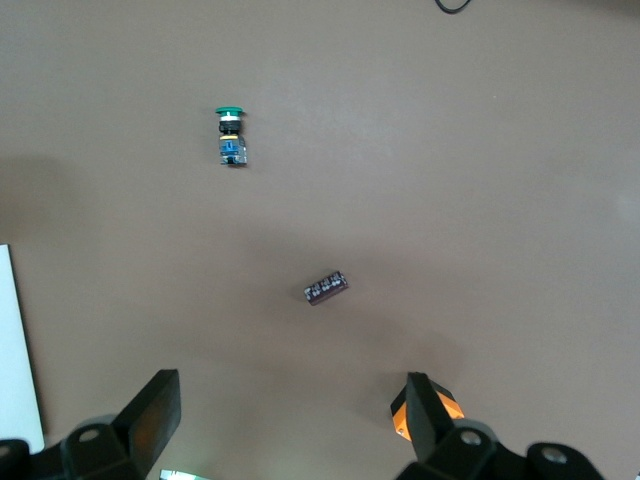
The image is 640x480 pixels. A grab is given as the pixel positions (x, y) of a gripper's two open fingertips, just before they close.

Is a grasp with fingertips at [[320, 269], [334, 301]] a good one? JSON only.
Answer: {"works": true}

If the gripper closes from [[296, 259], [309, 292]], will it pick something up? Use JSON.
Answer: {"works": false, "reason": "finger_hits_object"}

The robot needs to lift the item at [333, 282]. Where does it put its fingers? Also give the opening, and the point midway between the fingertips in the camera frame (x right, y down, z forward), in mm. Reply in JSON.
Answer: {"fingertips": [[318, 273], [334, 299]], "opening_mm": 48, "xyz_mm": [6, 69, 594]}

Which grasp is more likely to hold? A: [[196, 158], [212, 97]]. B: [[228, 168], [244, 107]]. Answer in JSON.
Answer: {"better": "B", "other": "misses"}

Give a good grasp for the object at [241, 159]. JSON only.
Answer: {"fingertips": [[217, 137], [251, 137]]}

